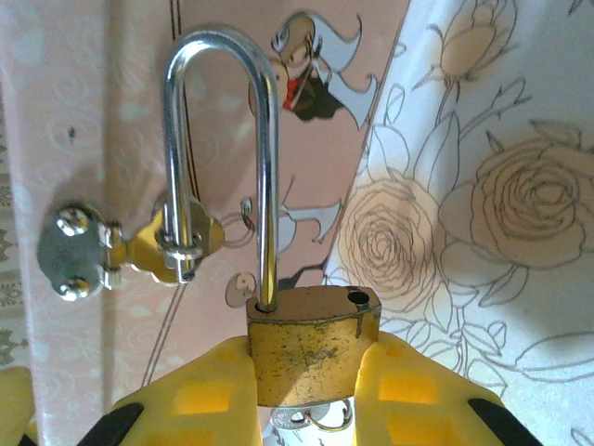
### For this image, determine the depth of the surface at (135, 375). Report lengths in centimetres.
11.0 cm

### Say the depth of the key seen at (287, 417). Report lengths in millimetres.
97 mm

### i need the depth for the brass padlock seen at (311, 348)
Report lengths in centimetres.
8.4 cm

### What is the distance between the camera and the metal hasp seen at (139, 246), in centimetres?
8.9 cm

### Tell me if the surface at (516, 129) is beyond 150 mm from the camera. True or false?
false

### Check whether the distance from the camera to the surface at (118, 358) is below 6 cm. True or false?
false

